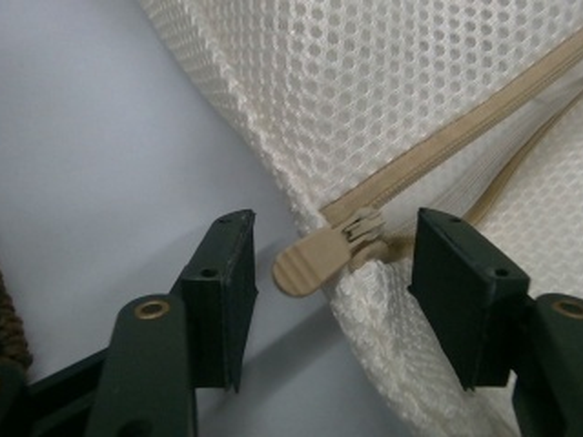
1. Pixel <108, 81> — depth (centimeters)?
14.6 cm
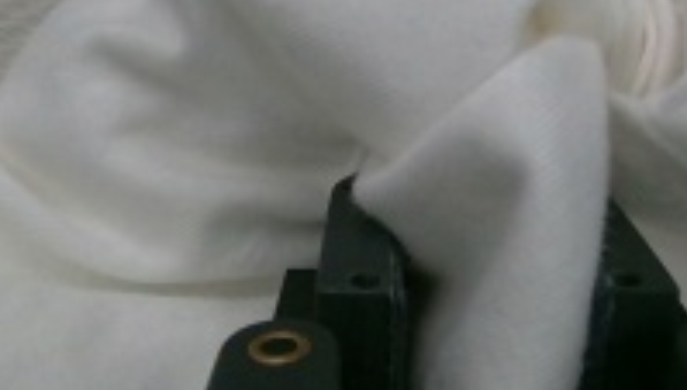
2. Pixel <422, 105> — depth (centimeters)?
8.5 cm
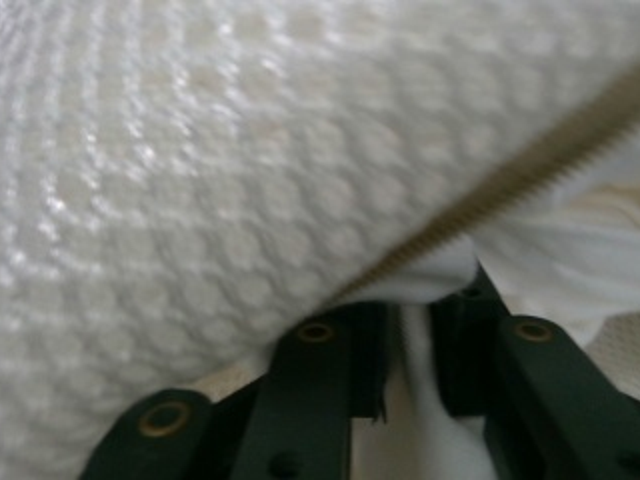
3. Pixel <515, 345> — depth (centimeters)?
6.5 cm
